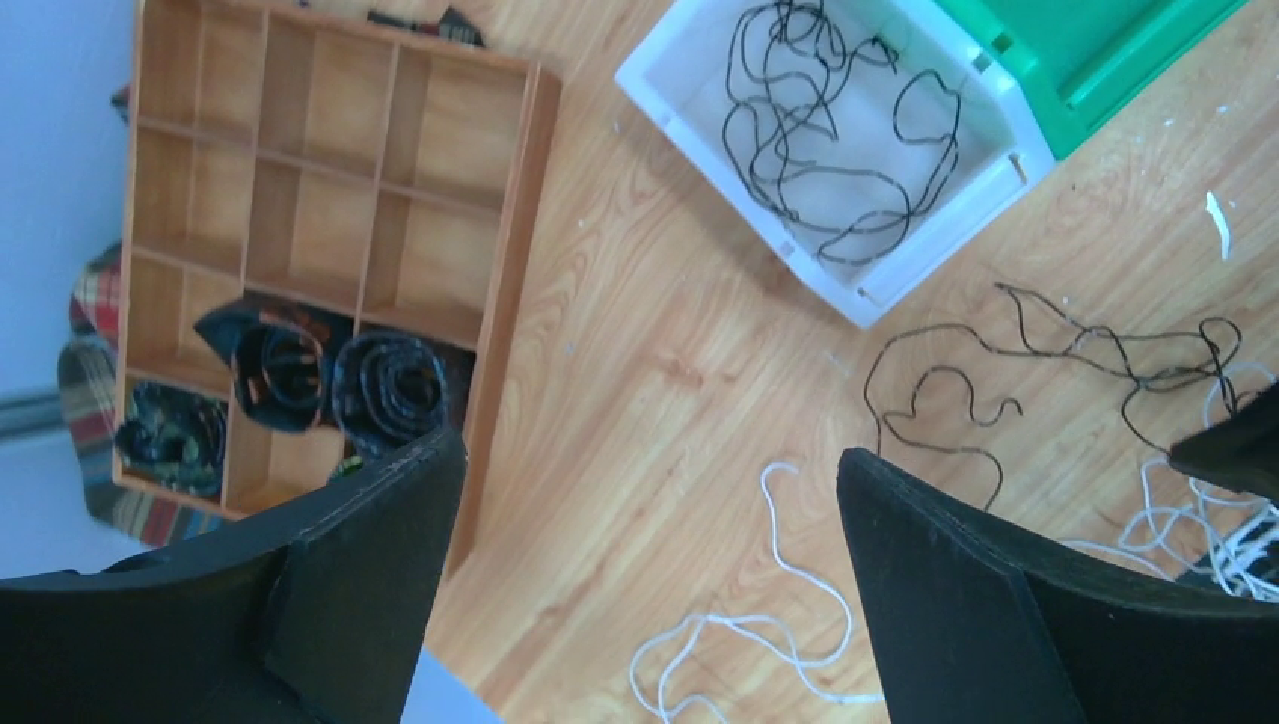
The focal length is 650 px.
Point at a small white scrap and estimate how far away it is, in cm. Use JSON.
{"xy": [1214, 207], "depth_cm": 31.7}
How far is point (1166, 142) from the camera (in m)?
0.32
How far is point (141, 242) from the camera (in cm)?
43.2
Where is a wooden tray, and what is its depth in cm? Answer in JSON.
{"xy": [340, 139], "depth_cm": 43.9}
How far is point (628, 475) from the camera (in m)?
0.45
